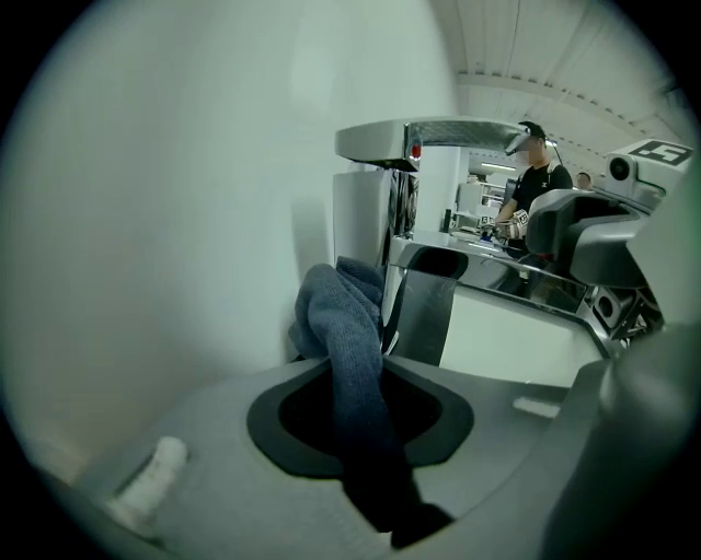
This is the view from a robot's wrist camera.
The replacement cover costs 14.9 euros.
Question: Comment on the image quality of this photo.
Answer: The picture has strong fisheye distortion with black corners, and it looks a little soft with a greenish tint.

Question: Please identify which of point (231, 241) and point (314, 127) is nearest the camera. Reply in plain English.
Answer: Point (231, 241) sits closer.

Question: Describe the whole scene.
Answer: A wide-angle view shows a blue-grey cloth draped over a dark opening in a grey surface, next to a large pale wall or panel. To the right are shiny and grey pieces of equipment, one with a black-and-white marker on it. In the background, a person in a black cap and black T-shirt stands in a white room.

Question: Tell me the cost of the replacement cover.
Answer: The replacement cover costs 14.9 euros.

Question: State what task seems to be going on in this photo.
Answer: A robot or hand-held gripper seems to be handling a piece of dark fabric.

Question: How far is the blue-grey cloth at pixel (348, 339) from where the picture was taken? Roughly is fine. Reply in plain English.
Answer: The depth is 9 cm.

